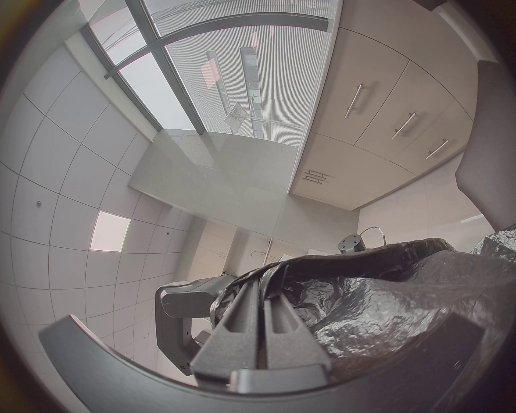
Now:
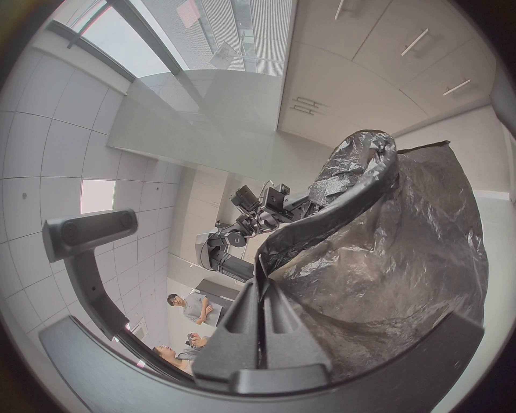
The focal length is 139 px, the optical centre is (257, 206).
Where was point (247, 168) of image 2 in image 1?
[262, 226]
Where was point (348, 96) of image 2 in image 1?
[350, 169]
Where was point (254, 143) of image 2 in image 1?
[269, 205]
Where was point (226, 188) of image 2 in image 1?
[234, 241]
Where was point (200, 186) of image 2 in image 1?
[209, 236]
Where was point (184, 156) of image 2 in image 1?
[205, 211]
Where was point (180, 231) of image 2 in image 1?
[183, 278]
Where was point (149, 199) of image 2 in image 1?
[158, 243]
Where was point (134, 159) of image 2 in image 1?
[151, 203]
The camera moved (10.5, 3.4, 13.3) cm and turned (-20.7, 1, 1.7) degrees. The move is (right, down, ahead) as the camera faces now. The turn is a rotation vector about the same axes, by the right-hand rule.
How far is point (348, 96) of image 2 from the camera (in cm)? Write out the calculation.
Match in image 1: (350, 169)
Lens distortion: too large to triangulate
Depth by eye ≈ 45.6 cm
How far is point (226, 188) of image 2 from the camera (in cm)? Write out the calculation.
Match in image 1: (234, 241)
Lens distortion: small
Corrected for the turn = (234, 241) rotated by (20.7, -1, -1.7) degrees = (232, 191)
Parallax in x = 232 - 226 = 6 px, too small to triangulate
Depth by eye ≈ 276.7 cm
